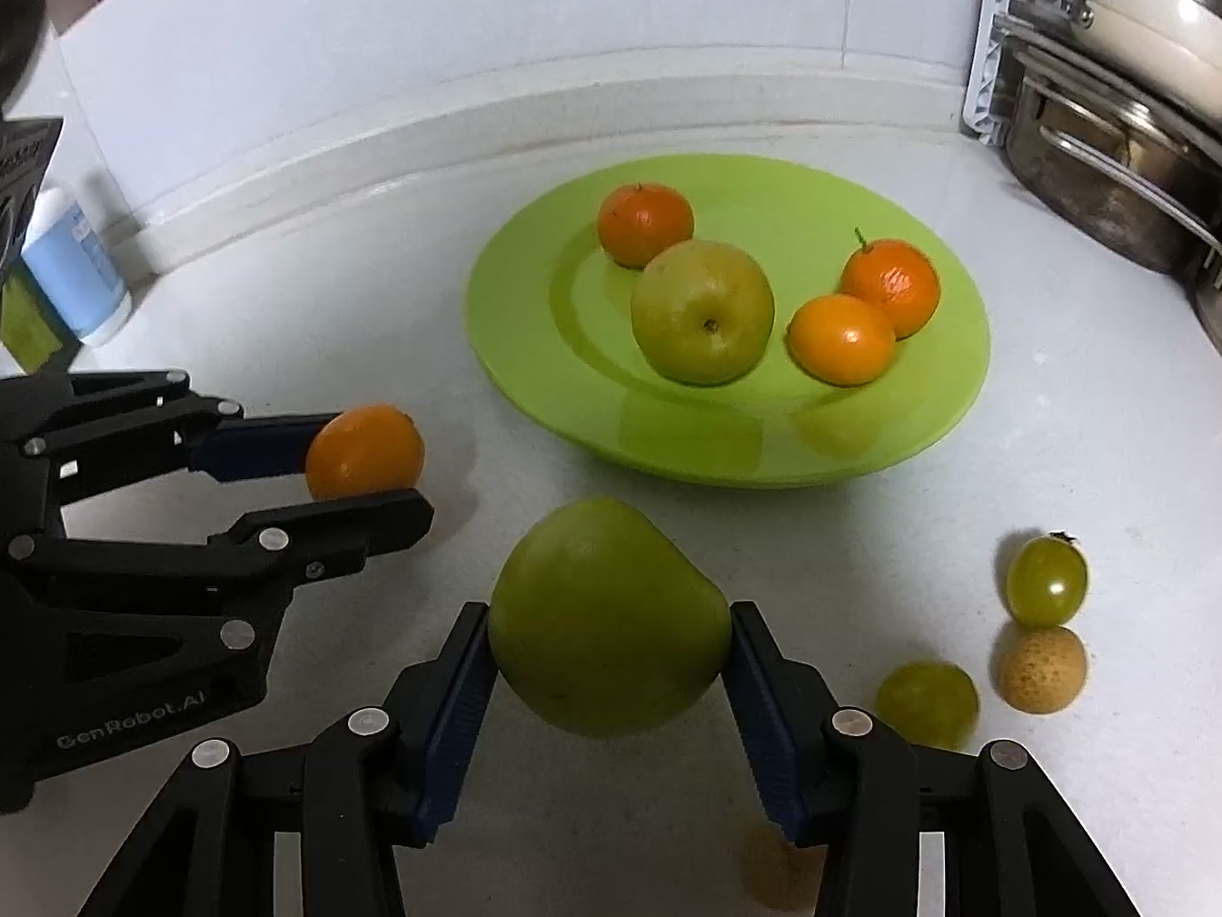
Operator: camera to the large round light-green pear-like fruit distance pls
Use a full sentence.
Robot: The distance from the camera to the large round light-green pear-like fruit is 9.5 cm.
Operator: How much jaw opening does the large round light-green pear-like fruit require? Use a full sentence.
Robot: The large round light-green pear-like fruit has a width of 4.6 cm.
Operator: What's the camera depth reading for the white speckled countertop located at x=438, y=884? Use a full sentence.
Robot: The camera depth at the white speckled countertop is 11.1 cm.
